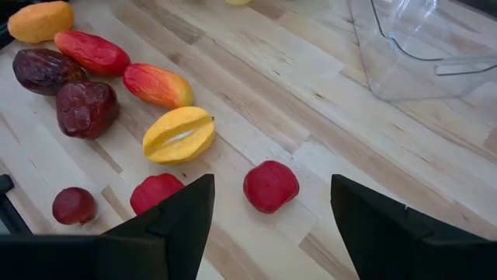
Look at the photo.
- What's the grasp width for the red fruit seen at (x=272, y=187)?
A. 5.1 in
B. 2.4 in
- B
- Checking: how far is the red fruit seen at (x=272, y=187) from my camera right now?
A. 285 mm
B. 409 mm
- A
